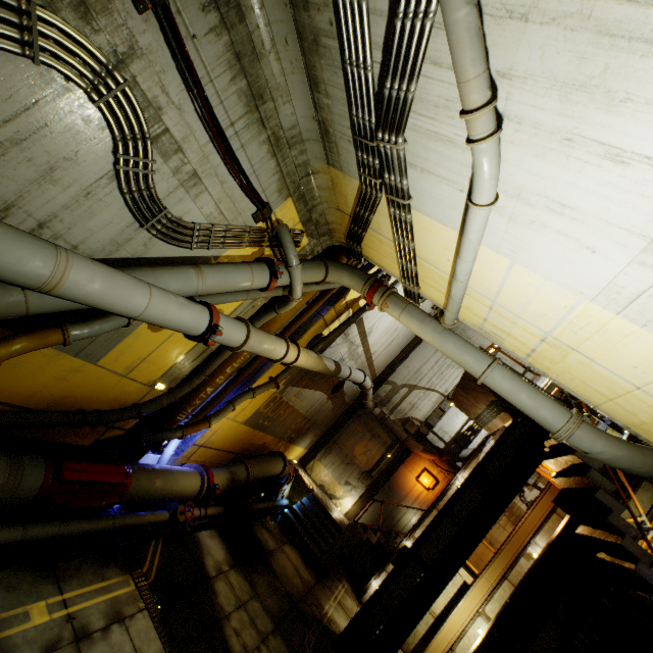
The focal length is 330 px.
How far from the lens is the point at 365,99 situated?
3961 mm

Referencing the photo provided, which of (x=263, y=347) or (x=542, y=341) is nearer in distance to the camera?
(x=542, y=341)

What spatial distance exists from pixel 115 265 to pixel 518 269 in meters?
5.56

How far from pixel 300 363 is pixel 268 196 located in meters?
3.86

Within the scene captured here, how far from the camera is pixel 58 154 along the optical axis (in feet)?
11.7

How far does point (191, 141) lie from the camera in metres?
4.41

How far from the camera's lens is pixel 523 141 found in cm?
305

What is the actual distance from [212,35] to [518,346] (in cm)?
621

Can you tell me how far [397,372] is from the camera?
18406mm

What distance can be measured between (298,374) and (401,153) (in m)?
8.17

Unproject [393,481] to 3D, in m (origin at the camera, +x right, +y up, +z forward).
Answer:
(3.29, -7.62, 16.09)

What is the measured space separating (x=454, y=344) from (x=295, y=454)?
40.1ft

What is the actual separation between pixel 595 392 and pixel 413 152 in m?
4.43

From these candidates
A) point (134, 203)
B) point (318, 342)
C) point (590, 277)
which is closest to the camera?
point (590, 277)

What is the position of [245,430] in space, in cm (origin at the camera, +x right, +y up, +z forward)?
(-267, -340, 1073)

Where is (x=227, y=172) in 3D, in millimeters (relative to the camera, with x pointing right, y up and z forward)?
(-1533, 2366, 5031)

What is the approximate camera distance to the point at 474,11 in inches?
97.4

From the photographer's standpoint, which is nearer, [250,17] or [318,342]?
[250,17]

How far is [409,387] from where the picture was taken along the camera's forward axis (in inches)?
705

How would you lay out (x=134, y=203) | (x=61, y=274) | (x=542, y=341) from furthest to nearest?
(x=542, y=341), (x=134, y=203), (x=61, y=274)

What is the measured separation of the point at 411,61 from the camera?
10.3ft

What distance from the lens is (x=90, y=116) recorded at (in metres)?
3.56

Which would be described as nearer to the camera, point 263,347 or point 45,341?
point 45,341
